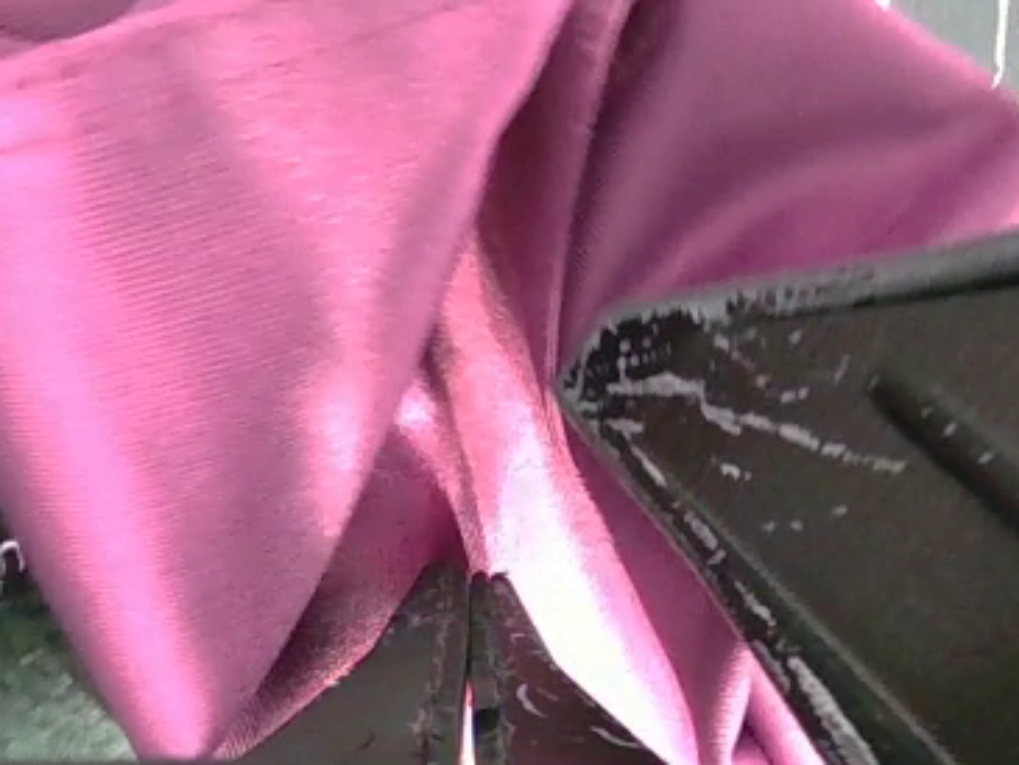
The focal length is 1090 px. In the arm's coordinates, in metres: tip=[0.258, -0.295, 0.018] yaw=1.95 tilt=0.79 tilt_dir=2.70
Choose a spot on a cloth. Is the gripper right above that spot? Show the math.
Cloth: pixel (247, 174)
Where the gripper would land: (439, 574)
Error right in the picture ≈ -0.036 m
Error up in the picture ≈ 0.060 m
Picture right, in the arm's axes = (cos(yaw), sin(yaw)) = (cos(1.95), sin(1.95)) = (-0.370, 0.929)
Picture up, in the arm's axes = (-sin(yaw), cos(yaw)) = (-0.929, -0.370)
Move = error right × picture right + error up × picture up = -0.036 × (-0.370, 0.929) + 0.060 × (-0.929, -0.370) = (-0.042, -0.056) m
Target = tip + move = (0.258, -0.295) + (-0.042, -0.056) = (0.216, -0.351) m
Length of the move = √((-0.042)² + (-0.056)²) = 0.070 m
Lined up (within 0.02 m)? 0.070 ≥ 0.02, so no
